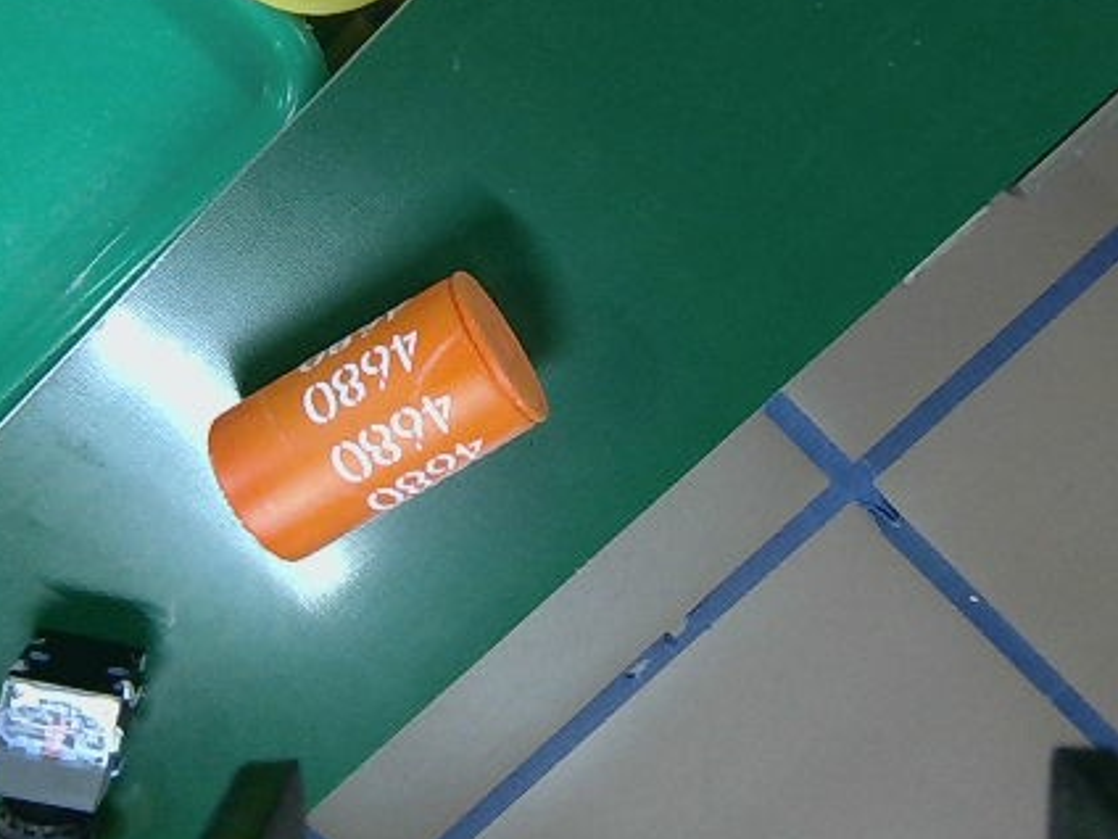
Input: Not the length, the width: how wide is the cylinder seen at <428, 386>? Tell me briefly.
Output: The width across the cylinder seen at <428, 386> works out to 5 cm.
